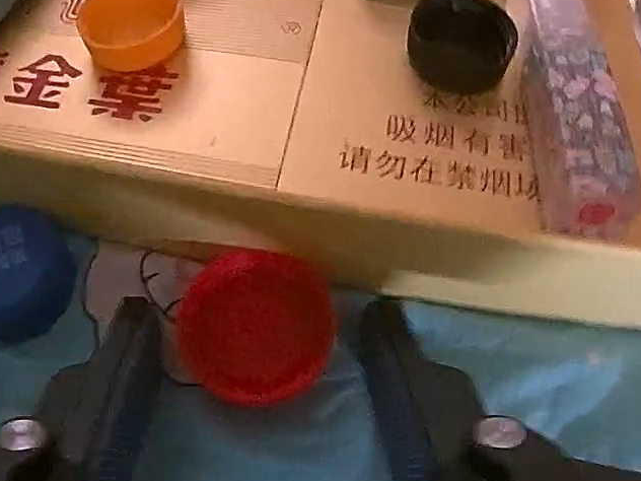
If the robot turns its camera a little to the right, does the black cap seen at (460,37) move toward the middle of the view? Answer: yes
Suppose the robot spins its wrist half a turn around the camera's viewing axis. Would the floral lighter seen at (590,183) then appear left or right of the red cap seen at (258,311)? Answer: left
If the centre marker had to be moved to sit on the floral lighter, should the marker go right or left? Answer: right
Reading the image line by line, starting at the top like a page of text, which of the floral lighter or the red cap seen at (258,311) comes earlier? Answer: the floral lighter
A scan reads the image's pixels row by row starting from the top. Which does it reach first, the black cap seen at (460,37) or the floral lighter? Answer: the black cap
